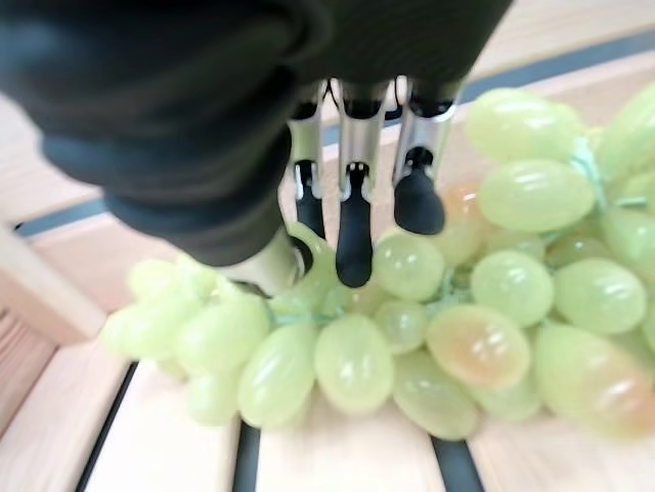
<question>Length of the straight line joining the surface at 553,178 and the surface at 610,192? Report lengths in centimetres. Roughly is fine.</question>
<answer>2cm</answer>
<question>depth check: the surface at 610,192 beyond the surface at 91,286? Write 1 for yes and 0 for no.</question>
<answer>0</answer>
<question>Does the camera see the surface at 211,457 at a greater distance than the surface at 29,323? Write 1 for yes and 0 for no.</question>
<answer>0</answer>
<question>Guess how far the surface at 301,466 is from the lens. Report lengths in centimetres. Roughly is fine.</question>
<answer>12cm</answer>
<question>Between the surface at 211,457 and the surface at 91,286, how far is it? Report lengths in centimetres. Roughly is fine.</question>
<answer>14cm</answer>
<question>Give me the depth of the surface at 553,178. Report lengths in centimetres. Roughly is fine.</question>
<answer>10cm</answer>
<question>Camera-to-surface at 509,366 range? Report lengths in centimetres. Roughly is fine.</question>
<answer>9cm</answer>
